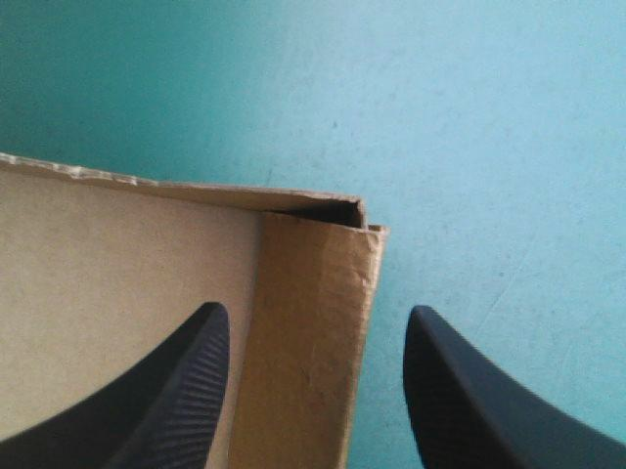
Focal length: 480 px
What's the camera's distance to point (176,319)? Measure in cm.
23.7 cm
Which has more distance from the camera: point (482,427) or point (390,137)?
Point (390,137)
How far away from the viewer does point (198,137) sit? Measure in cm.
23.9 cm
How far is point (516,18) from me, looking through this camera? Measure in cm.
24.0 cm
Give the depth of point (505,153) relative to the camera. Measure in cm.
24.1 cm
Camera-to-point (222,161) range? Measure in cm.
23.9 cm
I need the actual distance from point (505,153) to point (516,18), not the on-screen one. Measure in cm.
6.7 cm
